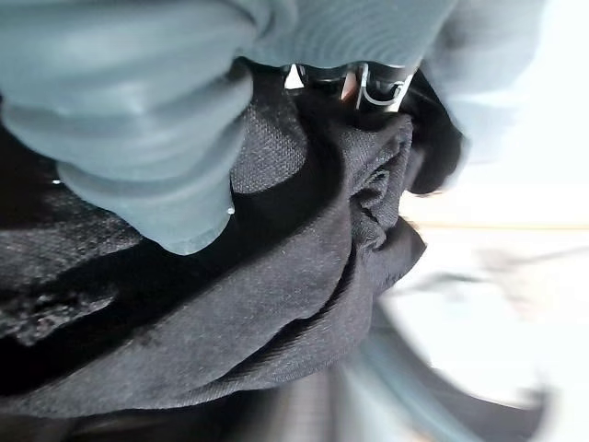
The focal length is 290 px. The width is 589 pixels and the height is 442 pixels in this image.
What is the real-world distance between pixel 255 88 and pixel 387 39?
0.03 m

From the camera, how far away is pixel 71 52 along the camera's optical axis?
33mm

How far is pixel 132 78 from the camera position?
0.04 meters

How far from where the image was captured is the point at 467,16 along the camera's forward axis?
116 millimetres

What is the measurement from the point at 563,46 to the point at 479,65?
0.159 ft

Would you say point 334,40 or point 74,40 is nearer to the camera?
point 74,40

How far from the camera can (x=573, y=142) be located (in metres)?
0.18

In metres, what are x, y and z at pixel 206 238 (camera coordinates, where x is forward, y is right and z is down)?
(0.074, -0.019, 0.001)

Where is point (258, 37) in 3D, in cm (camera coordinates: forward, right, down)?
(5.2, -0.4, -3.5)

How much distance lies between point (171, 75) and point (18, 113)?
22 mm

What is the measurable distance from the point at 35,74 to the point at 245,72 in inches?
1.18

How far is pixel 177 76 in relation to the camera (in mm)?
41

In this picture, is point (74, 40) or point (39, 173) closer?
point (74, 40)

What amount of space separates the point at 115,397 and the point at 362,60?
0.326 ft

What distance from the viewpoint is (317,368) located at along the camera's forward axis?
3.98 inches

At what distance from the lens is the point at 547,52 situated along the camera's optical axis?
0.449 ft

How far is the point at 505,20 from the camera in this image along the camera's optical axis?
118 millimetres

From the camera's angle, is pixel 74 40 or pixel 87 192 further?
pixel 87 192

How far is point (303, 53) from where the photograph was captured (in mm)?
60

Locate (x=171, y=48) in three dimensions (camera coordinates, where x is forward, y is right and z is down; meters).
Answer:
(0.038, -0.014, -0.024)

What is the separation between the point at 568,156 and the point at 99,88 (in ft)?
0.89
